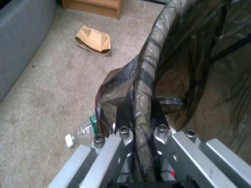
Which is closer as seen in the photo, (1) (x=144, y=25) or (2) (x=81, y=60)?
(2) (x=81, y=60)

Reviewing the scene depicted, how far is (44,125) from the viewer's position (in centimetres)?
49.5

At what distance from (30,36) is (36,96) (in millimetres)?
226

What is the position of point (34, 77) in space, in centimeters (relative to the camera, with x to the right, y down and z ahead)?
(-41.9, -6.0, 58.5)

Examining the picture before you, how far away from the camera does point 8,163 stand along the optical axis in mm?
420

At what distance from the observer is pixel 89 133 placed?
0.459 metres

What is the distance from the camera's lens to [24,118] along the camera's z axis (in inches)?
19.43

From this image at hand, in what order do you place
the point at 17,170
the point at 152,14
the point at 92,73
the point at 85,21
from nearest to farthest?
the point at 17,170 → the point at 92,73 → the point at 85,21 → the point at 152,14

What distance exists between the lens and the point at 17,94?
0.531 m

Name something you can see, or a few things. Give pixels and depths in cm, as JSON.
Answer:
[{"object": "plastic bottle", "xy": [82, 132], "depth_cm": 45.2}]

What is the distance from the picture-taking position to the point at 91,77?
634mm

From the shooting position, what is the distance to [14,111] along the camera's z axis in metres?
0.497

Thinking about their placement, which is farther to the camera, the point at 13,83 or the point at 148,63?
the point at 13,83

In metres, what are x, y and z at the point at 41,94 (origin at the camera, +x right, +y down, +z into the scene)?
(-0.363, -0.001, 0.552)

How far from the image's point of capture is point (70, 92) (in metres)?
0.578

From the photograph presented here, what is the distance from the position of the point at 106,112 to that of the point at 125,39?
26.66 inches

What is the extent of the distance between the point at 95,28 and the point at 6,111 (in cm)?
56.0

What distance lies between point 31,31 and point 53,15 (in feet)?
0.680
